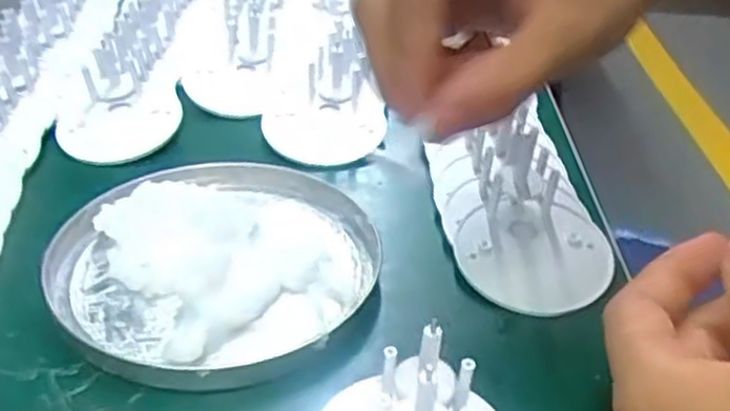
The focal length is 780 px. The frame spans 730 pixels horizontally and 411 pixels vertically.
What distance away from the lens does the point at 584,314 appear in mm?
295

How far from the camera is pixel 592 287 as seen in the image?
0.30m

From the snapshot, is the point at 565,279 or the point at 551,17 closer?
the point at 551,17

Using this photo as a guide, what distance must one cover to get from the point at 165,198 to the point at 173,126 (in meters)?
0.08

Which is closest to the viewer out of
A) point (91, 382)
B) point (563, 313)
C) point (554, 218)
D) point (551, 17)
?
point (551, 17)

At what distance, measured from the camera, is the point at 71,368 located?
0.27 metres

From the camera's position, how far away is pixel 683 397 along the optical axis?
0.19 meters

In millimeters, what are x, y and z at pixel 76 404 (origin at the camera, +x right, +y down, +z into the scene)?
(-95, 65, 254)

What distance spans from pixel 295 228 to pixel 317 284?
0.04 metres

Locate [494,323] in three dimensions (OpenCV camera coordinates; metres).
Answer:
(0.050, 0.045, 0.301)

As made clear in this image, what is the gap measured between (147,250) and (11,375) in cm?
7.2

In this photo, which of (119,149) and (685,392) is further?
(119,149)

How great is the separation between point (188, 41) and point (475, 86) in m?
0.32

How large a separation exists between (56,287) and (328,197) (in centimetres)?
12.1

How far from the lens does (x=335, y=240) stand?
33.4 centimetres

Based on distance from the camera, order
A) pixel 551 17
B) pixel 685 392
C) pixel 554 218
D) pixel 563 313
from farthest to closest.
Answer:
1. pixel 554 218
2. pixel 563 313
3. pixel 551 17
4. pixel 685 392

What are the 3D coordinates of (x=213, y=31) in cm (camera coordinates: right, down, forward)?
(-10.6, -12.2, 54.0)

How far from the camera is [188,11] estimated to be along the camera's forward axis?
21.08 inches

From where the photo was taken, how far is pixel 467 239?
32.3 cm

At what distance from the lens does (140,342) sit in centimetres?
27.6

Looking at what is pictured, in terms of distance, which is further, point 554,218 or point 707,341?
point 554,218

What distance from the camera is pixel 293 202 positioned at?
356 millimetres

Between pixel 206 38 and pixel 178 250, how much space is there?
255mm
